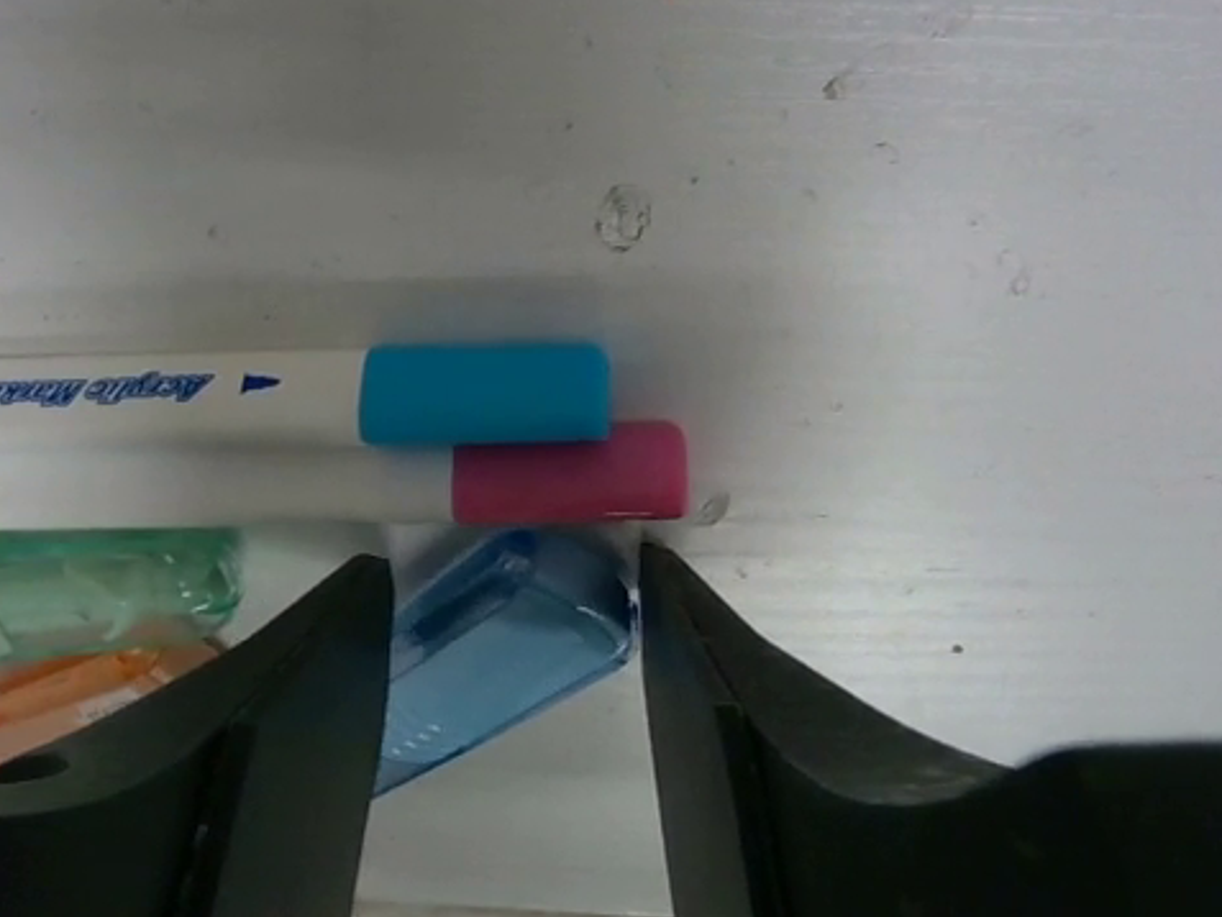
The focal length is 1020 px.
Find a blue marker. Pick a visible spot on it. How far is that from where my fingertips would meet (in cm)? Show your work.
Where the fingertips would meet: at (515, 574), depth ≈ 14.9 cm
Blue marker: at (526, 390), depth ≈ 12.4 cm
Forward = object depth − fingertip depth = 12.4 − 14.9 = -2.5 cm
Right of the fingertips ≈ 0.2 cm
Down from the fingertips ≈ -2.6 cm
Distance = √(forward² + right² + down²) = √((-2.5)² + 0.2² + (-2.6)²) = 3.6 cm
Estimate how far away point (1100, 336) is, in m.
0.121
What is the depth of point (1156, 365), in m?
0.122
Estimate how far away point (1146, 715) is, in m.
0.162
